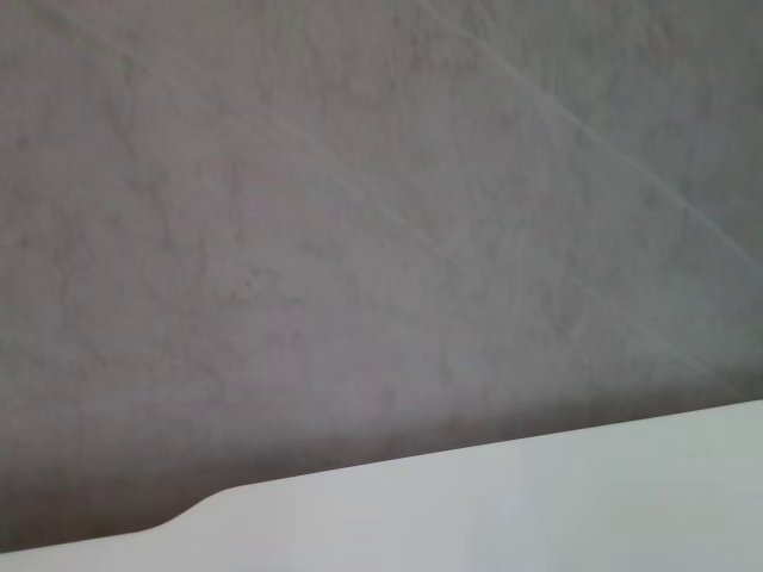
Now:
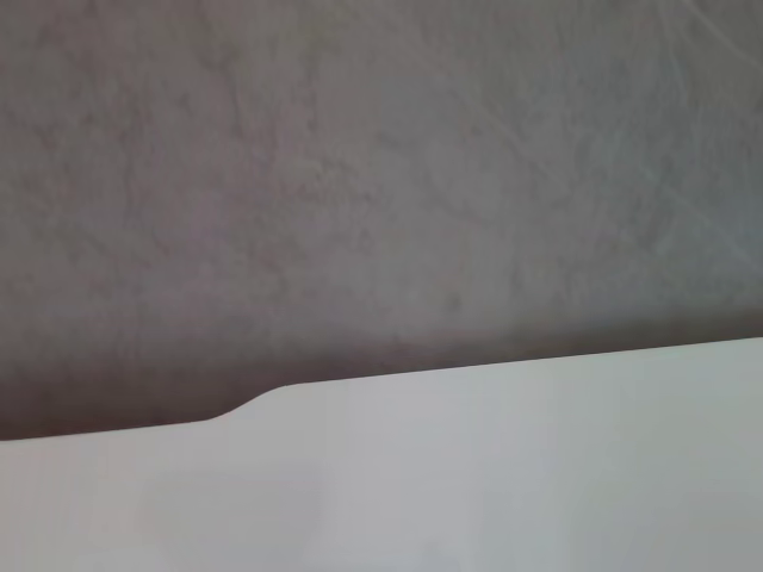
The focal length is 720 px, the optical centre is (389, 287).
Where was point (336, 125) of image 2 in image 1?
[262, 236]
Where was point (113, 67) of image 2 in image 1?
[47, 193]
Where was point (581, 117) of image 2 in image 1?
[487, 220]
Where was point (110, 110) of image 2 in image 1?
[44, 232]
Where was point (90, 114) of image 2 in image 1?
[24, 237]
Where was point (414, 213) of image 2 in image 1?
[342, 313]
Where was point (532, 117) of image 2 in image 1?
[443, 221]
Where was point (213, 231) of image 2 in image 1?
[149, 339]
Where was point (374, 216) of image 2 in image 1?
[305, 317]
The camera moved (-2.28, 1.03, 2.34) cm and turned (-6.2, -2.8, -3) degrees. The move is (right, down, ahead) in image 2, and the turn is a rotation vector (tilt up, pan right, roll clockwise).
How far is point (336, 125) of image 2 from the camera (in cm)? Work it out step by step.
Match in image 1: (262, 236)
Lens distortion: small
With the camera's turn undone = (262, 236) rotated by (6.2, 2.8, 3) degrees = (301, 152)
Parallax in x = 301 - 336 = -35 px
Pixels from centre = 301 - 389 = -88 px
Depth = (focal length × move right - pixels from centre × move ahead) / parallax = (720 × (-2.28) - (-88) × 2.34) / (-35) = (-1641.6 - (-205.92)) / (-35) = -1435.68 / (-35) = 41.0 cm
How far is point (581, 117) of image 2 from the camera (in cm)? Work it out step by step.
Match in image 1: (487, 220)
Lens distortion: small
With the camera's turn undone = (487, 220) rotated by (6.2, 2.8, 3) degrees = (531, 146)
Parallax in x = 531 - 581 = -50 px
Pixels from centre = 531 - 389 = 142 px
Depth = (focal length × move right - pixels from centre × move ahead) / parallax = (720 × (-2.28) - 142 × 2.34) / (-50) = (-1641.6 - 332.28) / (-50) = -1973.88 / (-50) = 39.5 cm
